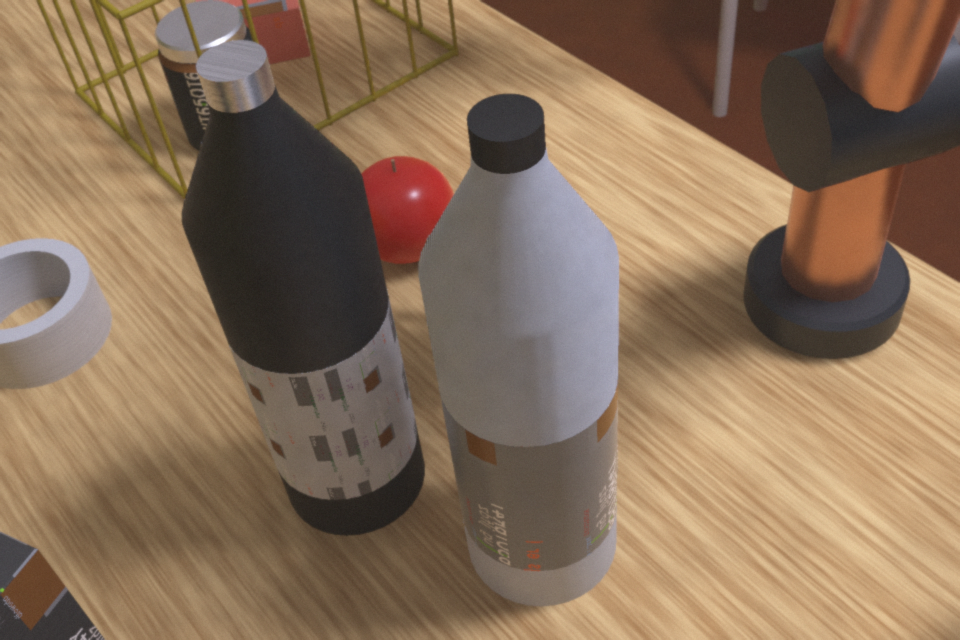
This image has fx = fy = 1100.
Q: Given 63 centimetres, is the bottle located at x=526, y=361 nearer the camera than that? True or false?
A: true
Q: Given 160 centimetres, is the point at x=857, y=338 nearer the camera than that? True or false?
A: true
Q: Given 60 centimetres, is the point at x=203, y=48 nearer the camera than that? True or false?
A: false
